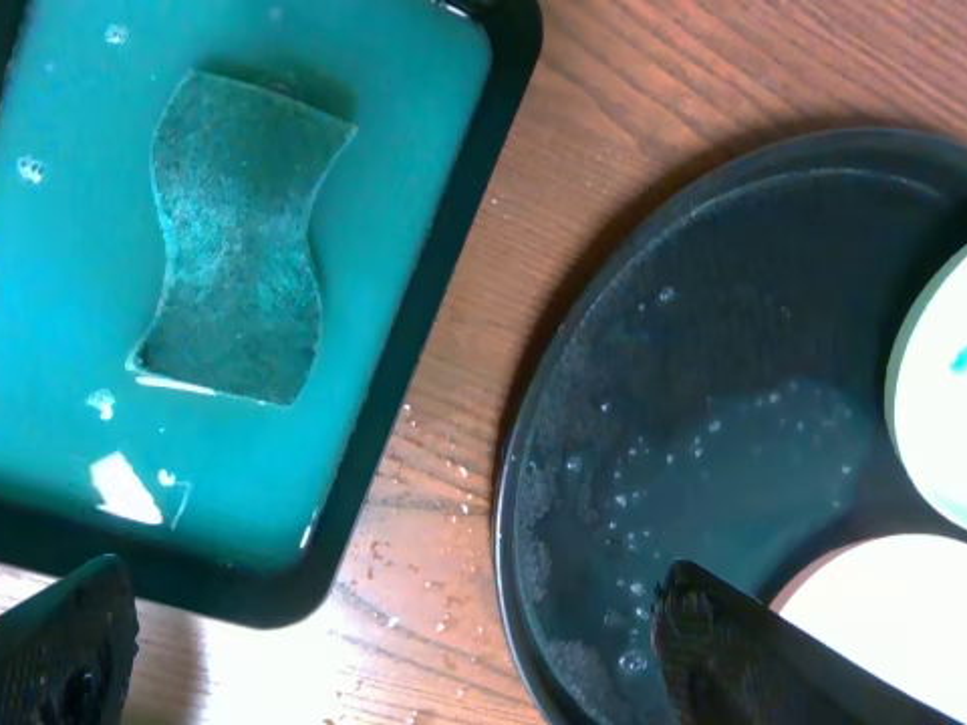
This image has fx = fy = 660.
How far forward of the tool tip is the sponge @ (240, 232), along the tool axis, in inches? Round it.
7in
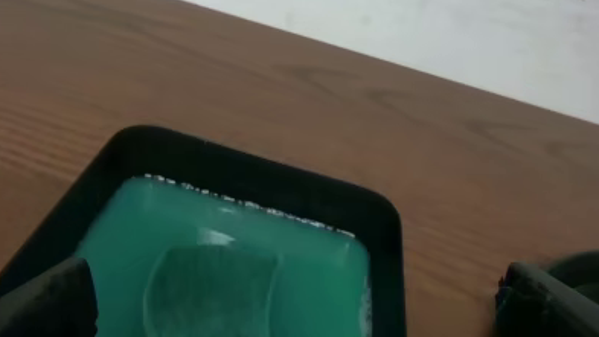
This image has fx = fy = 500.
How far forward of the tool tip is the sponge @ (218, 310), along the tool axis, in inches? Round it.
4in
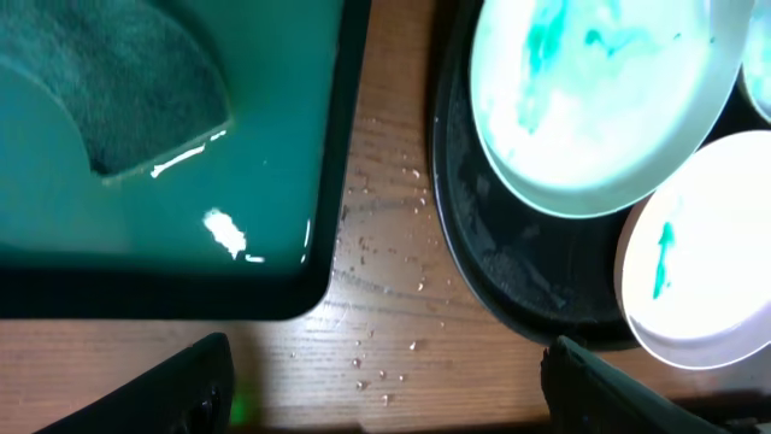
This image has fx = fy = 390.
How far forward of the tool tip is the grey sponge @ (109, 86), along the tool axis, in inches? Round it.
4in
